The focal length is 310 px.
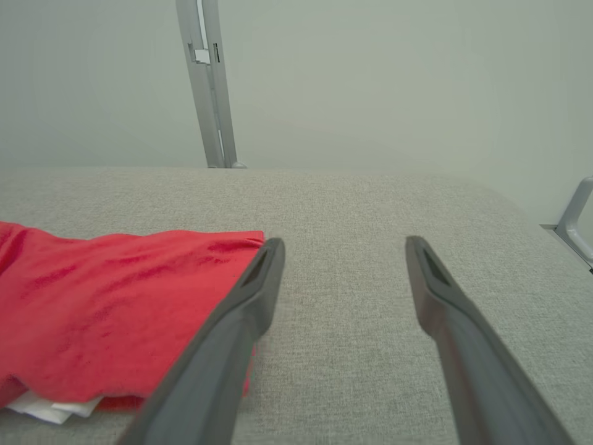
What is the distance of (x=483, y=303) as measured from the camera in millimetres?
233

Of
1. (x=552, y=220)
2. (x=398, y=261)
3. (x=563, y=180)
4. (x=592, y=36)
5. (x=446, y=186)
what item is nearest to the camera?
(x=398, y=261)

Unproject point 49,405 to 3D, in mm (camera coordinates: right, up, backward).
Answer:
(-133, -99, -172)

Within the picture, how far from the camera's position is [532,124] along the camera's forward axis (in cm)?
67.6

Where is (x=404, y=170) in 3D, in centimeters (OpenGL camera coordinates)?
(27.8, 13.5, -76.2)

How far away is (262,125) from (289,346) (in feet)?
2.020

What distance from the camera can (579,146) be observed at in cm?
69.3

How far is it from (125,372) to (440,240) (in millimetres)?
280

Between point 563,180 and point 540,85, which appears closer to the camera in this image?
point 540,85

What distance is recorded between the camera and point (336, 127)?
71.9cm

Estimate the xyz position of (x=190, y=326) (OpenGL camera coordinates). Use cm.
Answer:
(-5.9, -5.8, -17.7)

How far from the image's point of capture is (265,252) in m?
0.099

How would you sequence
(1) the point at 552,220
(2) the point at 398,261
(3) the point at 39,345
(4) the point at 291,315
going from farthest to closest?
(1) the point at 552,220, (2) the point at 398,261, (4) the point at 291,315, (3) the point at 39,345

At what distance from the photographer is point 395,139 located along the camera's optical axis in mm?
725

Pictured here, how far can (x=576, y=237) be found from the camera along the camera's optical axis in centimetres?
76.1

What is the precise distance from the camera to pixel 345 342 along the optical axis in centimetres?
20.7

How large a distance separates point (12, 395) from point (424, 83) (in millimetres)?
763

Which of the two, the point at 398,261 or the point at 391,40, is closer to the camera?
the point at 398,261

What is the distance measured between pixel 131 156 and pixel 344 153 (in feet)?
1.702

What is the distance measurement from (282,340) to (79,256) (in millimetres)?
156

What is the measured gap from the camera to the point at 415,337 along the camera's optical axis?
208 mm

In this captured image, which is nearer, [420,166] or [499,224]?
[499,224]

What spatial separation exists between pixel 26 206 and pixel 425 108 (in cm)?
72.3
